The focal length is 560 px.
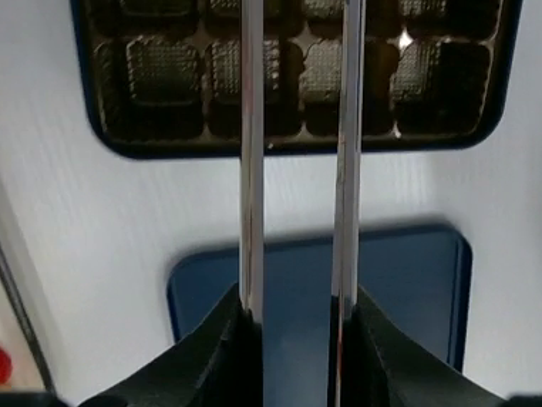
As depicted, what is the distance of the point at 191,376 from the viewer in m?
0.09

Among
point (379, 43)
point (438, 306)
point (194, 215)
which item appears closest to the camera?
point (379, 43)

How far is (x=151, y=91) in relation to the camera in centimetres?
28.2

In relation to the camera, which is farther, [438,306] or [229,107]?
[438,306]

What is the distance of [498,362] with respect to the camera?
0.39m

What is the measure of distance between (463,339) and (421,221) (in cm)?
9.6

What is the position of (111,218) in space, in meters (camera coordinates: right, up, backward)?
(-0.087, -0.008, -0.312)

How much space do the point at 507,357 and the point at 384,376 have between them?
34.9 cm

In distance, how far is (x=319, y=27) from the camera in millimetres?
240

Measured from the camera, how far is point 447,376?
8.3 centimetres

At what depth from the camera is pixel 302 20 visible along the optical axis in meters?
0.24

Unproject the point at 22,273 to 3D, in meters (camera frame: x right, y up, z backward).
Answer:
(-0.139, -0.040, -0.319)

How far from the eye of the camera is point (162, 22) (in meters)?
0.26

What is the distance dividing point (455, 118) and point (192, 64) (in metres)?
0.13

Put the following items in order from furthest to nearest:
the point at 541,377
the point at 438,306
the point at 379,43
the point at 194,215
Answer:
the point at 541,377, the point at 438,306, the point at 194,215, the point at 379,43

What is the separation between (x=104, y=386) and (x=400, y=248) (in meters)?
0.20

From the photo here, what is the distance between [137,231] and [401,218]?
154 millimetres

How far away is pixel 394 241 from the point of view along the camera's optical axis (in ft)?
1.10

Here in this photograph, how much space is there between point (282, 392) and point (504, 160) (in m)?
0.21

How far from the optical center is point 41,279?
0.32 metres

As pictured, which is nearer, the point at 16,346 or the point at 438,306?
the point at 16,346

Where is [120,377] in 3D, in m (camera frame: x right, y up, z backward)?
(-0.095, -0.110, -0.354)

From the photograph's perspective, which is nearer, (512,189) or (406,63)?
(406,63)
